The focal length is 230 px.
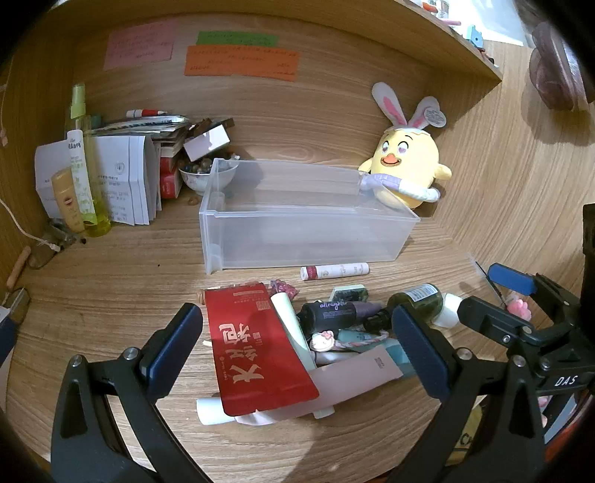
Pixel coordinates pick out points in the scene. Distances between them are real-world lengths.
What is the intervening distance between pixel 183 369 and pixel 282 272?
15.0 centimetres

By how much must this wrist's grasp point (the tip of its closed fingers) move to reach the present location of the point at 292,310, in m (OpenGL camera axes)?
(-0.003, -0.022, -0.047)

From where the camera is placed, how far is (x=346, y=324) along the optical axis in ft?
0.61

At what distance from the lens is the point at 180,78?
29.3 cm

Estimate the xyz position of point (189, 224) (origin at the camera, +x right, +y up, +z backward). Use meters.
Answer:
(-0.154, 0.023, -0.302)

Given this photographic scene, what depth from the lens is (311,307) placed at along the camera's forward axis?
17.8cm

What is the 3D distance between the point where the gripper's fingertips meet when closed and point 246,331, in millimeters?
53

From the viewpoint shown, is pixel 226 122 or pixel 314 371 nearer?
pixel 314 371

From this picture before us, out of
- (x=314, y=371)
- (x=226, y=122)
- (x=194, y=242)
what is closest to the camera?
(x=314, y=371)

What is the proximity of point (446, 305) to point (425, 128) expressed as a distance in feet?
1.40

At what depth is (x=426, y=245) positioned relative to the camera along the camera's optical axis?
14.03 inches

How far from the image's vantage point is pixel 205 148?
0.33 meters

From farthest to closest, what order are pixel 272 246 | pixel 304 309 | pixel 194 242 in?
pixel 194 242 > pixel 272 246 > pixel 304 309

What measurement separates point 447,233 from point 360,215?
12.18 inches

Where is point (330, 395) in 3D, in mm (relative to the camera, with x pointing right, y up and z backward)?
(22, -103, -126)

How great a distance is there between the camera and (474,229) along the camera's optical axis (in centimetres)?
34.7

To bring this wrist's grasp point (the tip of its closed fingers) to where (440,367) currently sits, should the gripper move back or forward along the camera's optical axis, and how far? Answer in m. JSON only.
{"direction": "back", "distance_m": 0.072}

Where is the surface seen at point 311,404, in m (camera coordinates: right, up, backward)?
(0.010, -0.109, -0.122)

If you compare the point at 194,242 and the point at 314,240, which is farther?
the point at 194,242

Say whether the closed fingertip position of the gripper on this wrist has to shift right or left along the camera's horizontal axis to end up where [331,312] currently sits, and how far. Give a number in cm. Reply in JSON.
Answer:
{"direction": "right", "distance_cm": 2.9}

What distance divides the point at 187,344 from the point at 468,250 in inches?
18.80

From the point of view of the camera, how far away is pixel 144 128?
0.23 metres

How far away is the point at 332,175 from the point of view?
37.0 cm

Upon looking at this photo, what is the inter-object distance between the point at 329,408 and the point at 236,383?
7.0cm

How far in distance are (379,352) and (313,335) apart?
0.06m

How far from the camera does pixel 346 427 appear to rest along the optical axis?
4.99 inches

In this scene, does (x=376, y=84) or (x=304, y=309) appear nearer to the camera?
(x=304, y=309)
